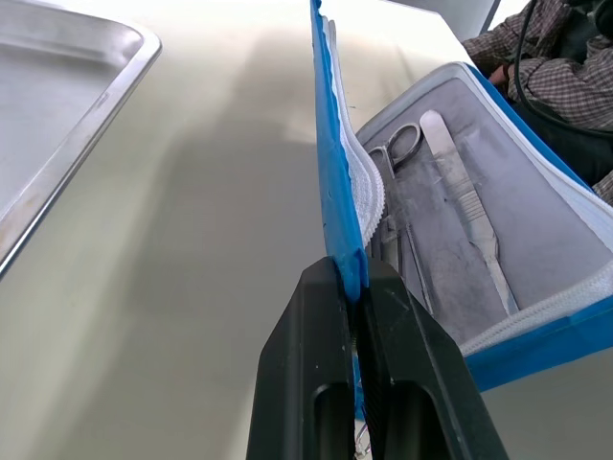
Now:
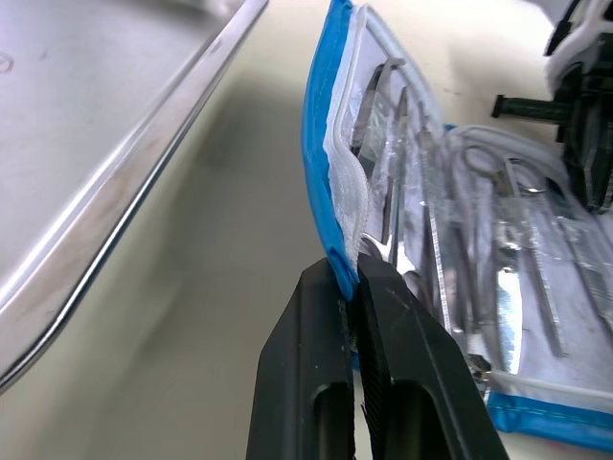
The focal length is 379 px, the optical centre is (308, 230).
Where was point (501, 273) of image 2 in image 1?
hidden
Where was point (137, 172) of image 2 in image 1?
[14, 232]
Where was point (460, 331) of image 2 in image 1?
hidden
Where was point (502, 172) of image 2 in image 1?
hidden
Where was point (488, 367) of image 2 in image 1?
hidden
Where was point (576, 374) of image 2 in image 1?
hidden
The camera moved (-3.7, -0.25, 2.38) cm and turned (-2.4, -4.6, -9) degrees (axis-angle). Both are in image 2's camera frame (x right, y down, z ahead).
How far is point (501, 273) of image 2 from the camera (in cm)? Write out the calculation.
In image 1: hidden, so can't triangulate
Depth ≈ 13.5 cm
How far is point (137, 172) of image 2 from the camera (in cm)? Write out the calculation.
In image 1: (14, 232)
Lens distortion: small
Corrected for the turn = (14, 232) rotated by (2.4, 4.6, 9) degrees = (63, 175)
Disparity in x = 63 − 137 = -74 px
Pixels from centre = 63 − 308 = -245 px
Depth = (focal length × move right − pixels from centre × move ahead) ÷ disparity = (379 × (-3.7) − (-245) × 2.38) ÷ (-74) = (-1402.3 − (-583.1)) ÷ (-74) = -819.2 ÷ (-74) = 11.1 cm
